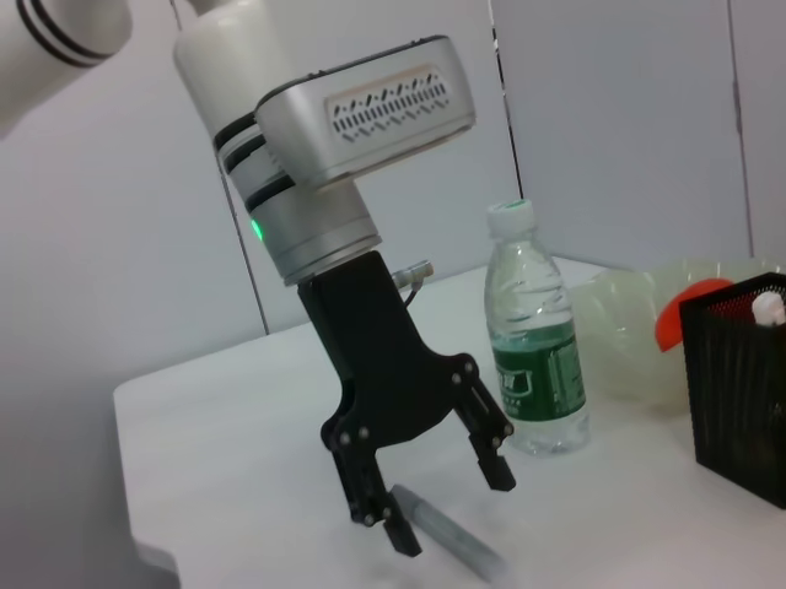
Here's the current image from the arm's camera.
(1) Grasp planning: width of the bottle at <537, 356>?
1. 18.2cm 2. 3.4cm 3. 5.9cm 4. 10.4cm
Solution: 3.
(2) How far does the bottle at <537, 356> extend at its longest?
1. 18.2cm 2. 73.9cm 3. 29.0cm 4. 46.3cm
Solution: 1.
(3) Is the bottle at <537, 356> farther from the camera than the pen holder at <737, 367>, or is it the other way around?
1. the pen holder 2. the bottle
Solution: 2.
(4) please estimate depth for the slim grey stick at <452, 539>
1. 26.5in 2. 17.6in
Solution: 2.
